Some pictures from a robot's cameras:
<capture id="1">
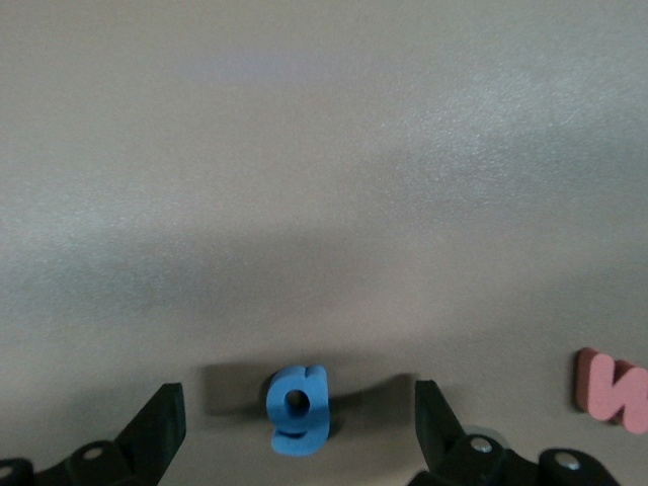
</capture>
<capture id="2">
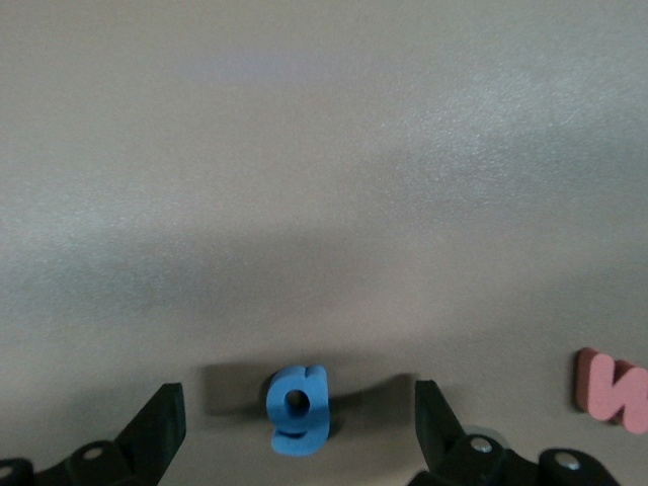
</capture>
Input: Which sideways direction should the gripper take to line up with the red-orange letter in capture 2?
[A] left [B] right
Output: B
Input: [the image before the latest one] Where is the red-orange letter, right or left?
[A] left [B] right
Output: B
